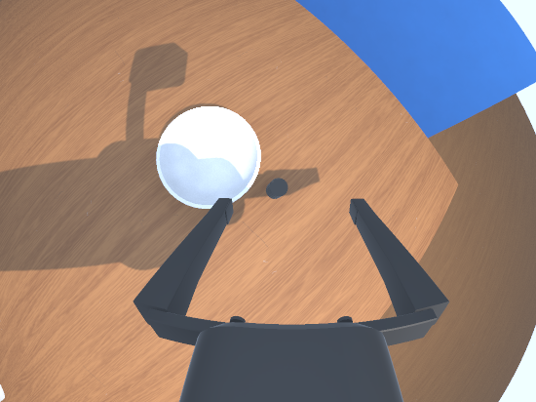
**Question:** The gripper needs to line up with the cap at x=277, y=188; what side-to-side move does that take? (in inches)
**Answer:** 0.5 in to the left

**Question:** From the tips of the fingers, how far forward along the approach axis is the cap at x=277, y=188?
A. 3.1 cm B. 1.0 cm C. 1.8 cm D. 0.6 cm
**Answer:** A

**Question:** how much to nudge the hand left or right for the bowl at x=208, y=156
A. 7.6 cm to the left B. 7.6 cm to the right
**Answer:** A

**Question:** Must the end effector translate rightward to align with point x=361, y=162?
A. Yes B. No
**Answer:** A

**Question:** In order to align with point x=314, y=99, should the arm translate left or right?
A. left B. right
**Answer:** B

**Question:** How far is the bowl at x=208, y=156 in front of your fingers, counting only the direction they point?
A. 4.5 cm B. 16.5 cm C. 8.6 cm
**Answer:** A

